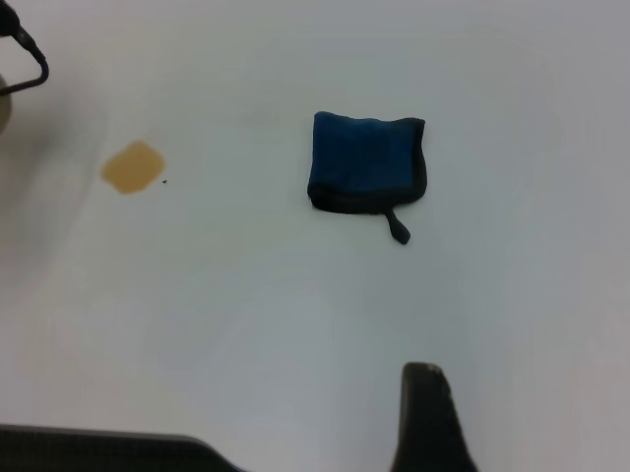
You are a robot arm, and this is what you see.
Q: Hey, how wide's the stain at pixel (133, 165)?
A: 5.8 centimeters.
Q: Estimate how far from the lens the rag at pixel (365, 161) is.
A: 58.3 centimeters.
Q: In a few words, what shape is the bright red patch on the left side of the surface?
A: Roughly diamond-shaped, but tan, not red.
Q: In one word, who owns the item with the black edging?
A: Unknown
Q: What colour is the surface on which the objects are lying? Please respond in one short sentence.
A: The surface is a pale greyish white.
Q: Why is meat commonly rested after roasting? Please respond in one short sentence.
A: Resting helps the meat retain its juices when it is carved.
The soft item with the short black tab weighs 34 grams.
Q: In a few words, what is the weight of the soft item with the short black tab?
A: 34 grams
